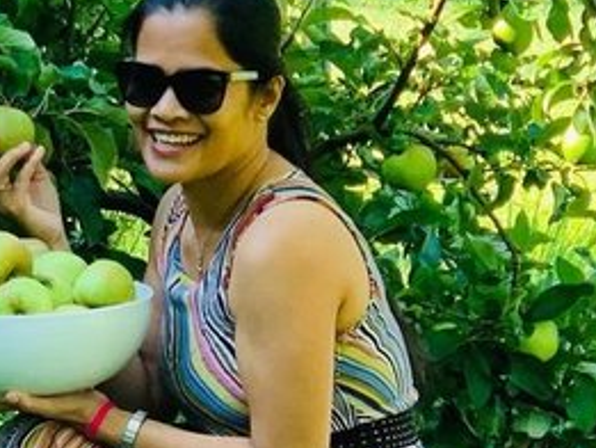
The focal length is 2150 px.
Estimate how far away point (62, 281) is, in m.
2.980
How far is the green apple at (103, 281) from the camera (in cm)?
294.9
